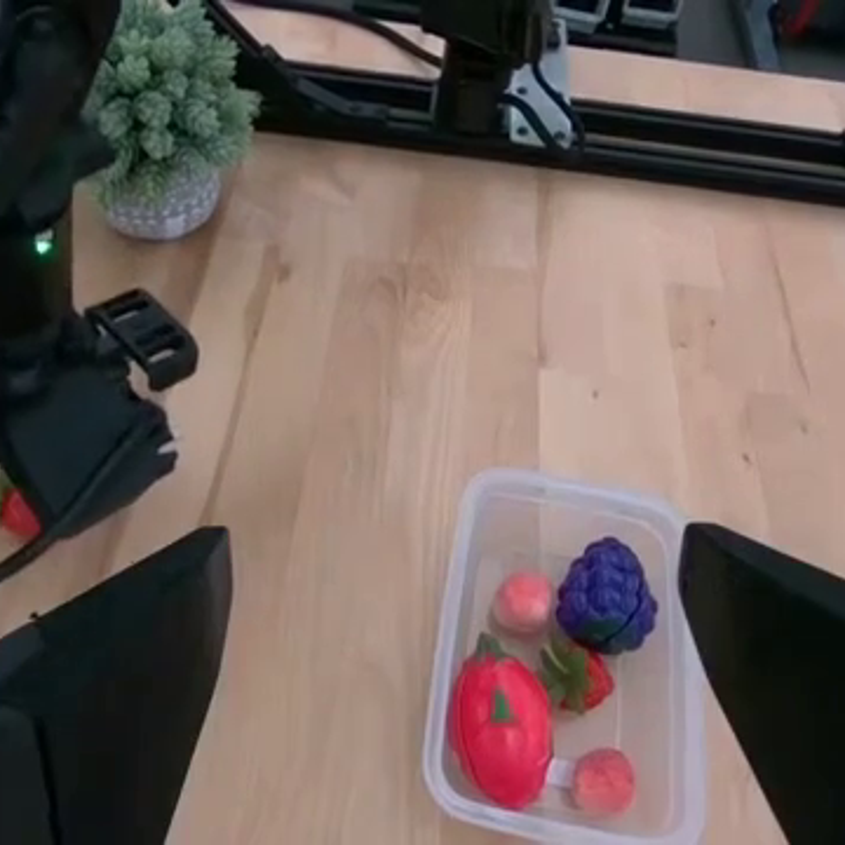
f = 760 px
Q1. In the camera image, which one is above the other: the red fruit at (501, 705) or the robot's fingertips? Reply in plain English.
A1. In the camera image, the robot's fingertips are above the red fruit at (501, 705).

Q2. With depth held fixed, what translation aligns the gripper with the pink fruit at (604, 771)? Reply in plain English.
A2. The end effector points straight at the pink fruit at (604, 771) after shifting 0.09 m to the right and 0.22 m down.

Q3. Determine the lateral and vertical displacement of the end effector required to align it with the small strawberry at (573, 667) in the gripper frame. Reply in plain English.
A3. For a straight-on approach to the small strawberry at (573, 667), shift the end effector 0.08 m to the right and 0.18 m down.

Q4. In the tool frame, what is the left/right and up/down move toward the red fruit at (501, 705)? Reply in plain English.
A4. To center the red fruit at (501, 705) on the tool axis, the gripper moves 0.04 m to the right and 0.18 m down.

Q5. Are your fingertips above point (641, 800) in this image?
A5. Yes.

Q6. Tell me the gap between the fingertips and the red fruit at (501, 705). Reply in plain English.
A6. Measured at the fingertips, my distance to the red fruit at (501, 705) is 0.25 m.

